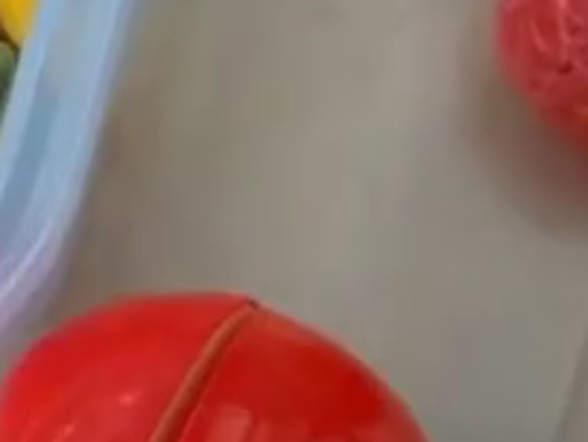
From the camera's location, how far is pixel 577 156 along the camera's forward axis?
158 mm

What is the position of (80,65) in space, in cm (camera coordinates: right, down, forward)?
(-1.9, -1.4, 8.5)

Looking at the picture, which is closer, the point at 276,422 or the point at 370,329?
the point at 276,422

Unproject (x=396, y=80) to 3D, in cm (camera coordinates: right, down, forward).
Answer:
(1.6, -2.2, 16.3)

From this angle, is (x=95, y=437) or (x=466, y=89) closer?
(x=95, y=437)

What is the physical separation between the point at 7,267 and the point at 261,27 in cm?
9.5

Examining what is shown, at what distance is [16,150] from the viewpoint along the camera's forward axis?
83mm

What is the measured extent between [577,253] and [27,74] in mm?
97

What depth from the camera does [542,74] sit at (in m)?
0.142

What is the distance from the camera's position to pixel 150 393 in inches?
3.85

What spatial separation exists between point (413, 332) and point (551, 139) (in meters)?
0.037

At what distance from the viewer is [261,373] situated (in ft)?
0.337

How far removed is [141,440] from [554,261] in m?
0.081

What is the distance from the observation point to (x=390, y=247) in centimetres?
15.4

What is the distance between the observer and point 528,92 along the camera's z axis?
5.73 inches

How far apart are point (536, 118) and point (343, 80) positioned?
1.20 inches

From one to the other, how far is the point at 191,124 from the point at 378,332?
46 mm

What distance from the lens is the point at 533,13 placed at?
5.53 inches

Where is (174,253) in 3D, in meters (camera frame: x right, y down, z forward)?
(-0.020, 0.005, 0.153)

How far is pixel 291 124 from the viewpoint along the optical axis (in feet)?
0.526
